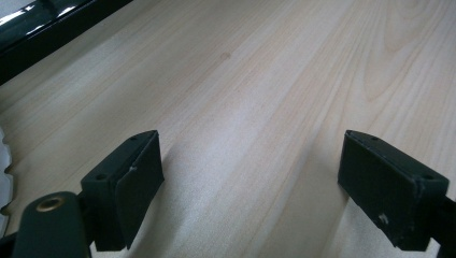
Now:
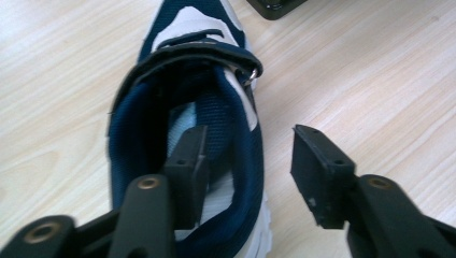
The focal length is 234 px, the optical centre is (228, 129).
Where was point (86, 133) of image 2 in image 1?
out of view
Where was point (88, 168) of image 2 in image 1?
out of view
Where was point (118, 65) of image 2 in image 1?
out of view
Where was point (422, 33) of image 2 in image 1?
[209, 82]
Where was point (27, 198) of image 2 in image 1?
out of view
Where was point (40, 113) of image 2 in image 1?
out of view
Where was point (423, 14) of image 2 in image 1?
[208, 54]
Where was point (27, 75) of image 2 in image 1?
out of view
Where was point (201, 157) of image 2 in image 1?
on the gripper
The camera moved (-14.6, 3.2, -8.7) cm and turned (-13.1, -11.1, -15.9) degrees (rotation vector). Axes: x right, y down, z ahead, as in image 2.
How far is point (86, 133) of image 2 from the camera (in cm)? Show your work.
Same point in image 1: out of view, so can't triangulate
Estimated depth ≈ 19.8 cm
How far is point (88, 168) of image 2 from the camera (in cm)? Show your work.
Same point in image 1: out of view, so can't triangulate
Estimated depth ≈ 19.0 cm
